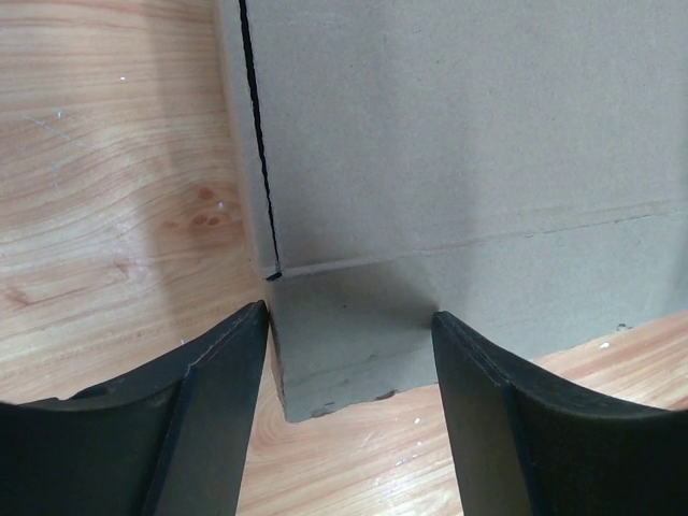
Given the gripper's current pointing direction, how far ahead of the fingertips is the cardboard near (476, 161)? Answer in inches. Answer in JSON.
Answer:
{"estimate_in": 1.5}
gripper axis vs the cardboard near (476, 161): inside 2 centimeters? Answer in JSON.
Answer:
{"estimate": false}
